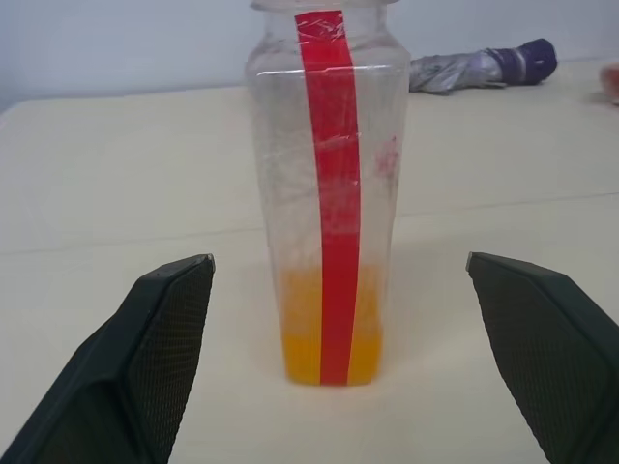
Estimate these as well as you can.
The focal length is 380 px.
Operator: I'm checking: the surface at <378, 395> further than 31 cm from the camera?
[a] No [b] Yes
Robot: [a] No
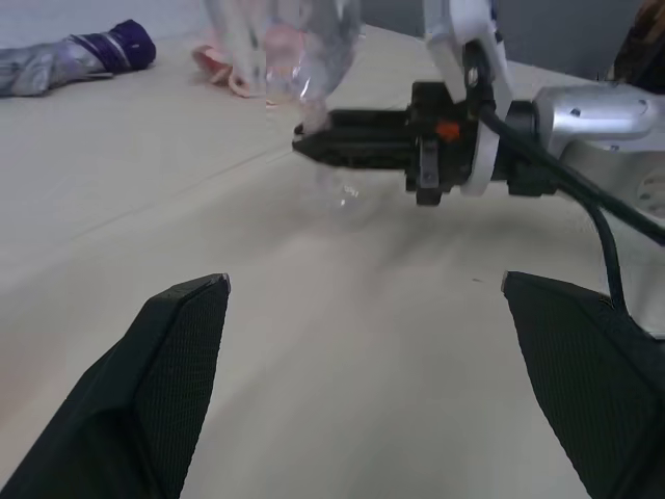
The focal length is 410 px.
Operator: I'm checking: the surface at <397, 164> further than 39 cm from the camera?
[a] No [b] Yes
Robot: [a] No
